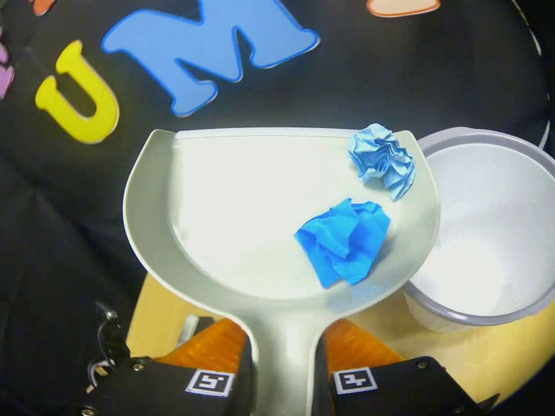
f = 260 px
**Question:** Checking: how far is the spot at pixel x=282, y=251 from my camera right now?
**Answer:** 155 millimetres

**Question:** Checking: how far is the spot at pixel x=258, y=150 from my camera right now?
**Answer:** 180 millimetres

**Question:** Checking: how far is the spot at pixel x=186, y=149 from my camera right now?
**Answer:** 181 millimetres

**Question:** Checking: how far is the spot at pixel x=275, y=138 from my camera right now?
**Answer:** 183 millimetres

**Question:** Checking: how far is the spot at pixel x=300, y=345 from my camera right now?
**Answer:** 97 millimetres

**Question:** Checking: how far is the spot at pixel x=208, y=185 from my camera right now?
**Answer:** 173 millimetres

